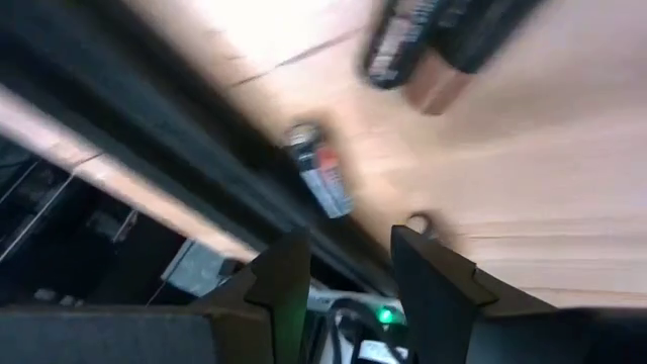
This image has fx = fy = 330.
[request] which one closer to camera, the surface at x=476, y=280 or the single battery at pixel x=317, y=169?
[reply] It's the surface at x=476, y=280.
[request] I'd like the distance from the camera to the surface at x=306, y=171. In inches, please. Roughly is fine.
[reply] I'd estimate 5 in.
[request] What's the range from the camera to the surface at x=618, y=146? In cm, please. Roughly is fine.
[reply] The depth is 9 cm.
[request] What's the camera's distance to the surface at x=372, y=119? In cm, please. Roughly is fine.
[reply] Its depth is about 11 cm.
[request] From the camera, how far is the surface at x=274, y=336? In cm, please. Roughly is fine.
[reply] 6 cm, roughly.
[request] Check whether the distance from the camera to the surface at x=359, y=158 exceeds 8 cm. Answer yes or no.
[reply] Yes
